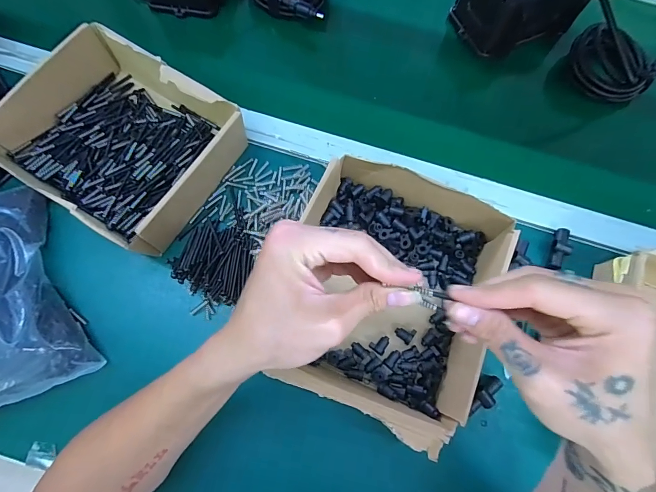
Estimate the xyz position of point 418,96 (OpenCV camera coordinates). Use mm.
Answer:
(160, -266, 651)

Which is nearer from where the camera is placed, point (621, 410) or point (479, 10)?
point (621, 410)

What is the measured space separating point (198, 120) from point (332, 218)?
0.687 feet

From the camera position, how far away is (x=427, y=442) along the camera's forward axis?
0.318 meters

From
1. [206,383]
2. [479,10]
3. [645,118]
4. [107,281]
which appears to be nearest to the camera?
[206,383]

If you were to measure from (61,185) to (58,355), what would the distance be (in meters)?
0.181

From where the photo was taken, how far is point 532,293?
0.191 metres

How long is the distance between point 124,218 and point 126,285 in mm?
77

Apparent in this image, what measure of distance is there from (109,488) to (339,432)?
21.5cm

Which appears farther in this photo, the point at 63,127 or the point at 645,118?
the point at 645,118

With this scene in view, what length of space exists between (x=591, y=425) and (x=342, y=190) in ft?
1.022

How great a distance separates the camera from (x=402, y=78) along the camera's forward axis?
2.100 feet

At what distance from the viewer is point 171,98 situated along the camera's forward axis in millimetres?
465

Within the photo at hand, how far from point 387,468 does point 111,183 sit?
42.3cm

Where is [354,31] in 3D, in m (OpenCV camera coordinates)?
(0.043, -0.355, 0.607)

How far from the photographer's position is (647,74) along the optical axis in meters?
0.498

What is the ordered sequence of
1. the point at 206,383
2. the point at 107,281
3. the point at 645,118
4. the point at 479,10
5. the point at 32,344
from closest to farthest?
the point at 206,383 < the point at 32,344 < the point at 107,281 < the point at 479,10 < the point at 645,118

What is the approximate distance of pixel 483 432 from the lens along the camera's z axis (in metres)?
0.379

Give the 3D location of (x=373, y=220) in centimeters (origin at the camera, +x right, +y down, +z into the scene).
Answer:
(5.1, -2.9, 41.6)

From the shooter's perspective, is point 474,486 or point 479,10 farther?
point 479,10

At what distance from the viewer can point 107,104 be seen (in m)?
0.447

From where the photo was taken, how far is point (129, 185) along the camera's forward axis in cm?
40.0

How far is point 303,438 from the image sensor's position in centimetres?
39.1
